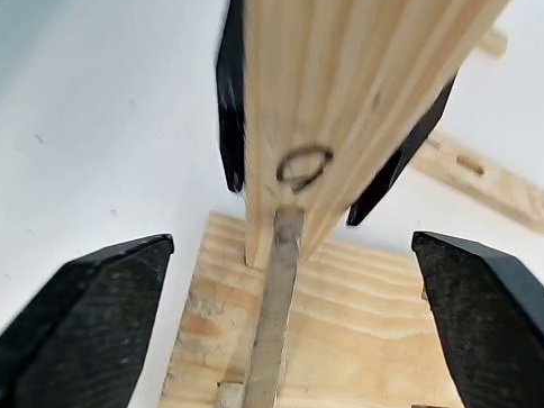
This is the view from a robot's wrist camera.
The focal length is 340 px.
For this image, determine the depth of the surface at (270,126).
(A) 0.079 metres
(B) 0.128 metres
A
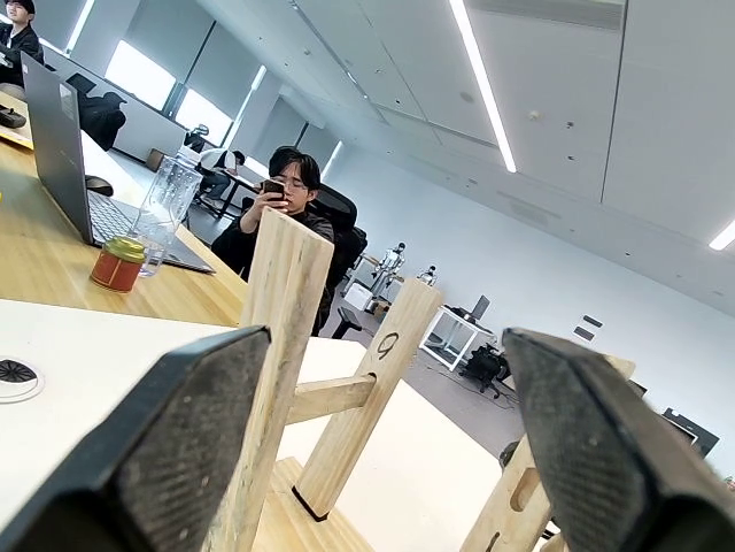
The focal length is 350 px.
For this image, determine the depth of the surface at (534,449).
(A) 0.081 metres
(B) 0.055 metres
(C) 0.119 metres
A
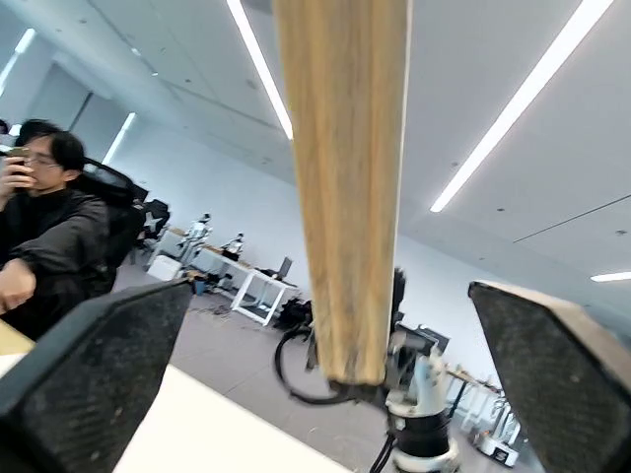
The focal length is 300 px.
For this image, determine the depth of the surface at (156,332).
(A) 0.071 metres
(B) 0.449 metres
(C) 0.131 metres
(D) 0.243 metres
A
